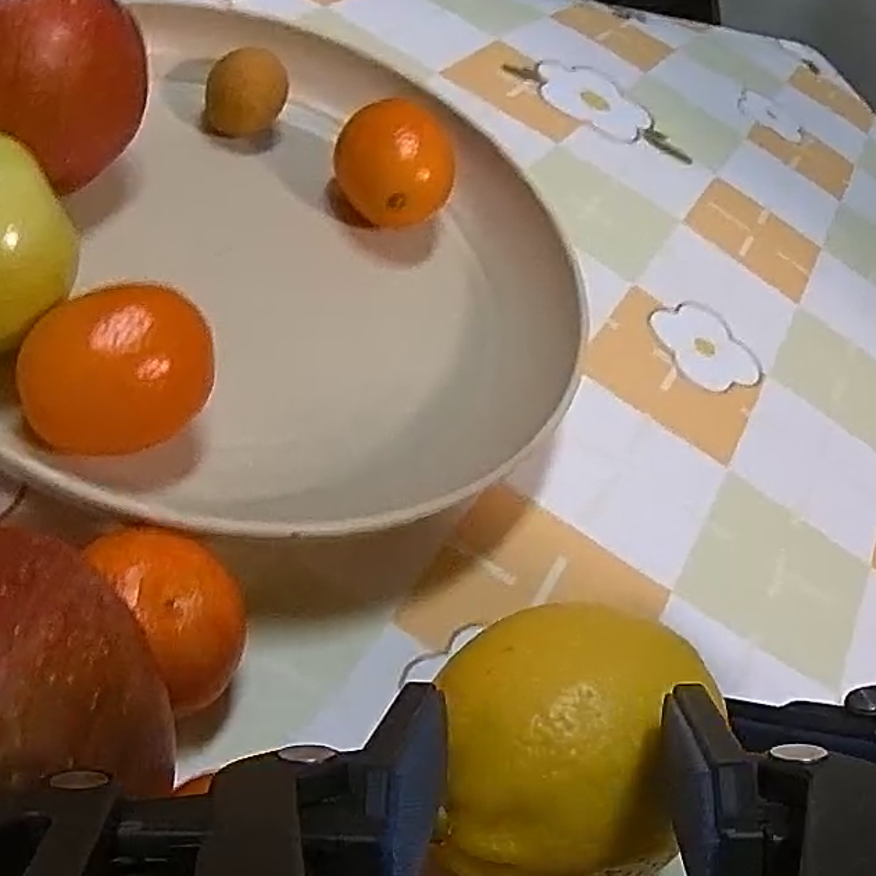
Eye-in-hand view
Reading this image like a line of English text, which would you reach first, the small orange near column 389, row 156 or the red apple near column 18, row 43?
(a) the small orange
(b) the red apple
b

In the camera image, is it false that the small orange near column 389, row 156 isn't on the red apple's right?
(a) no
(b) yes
b

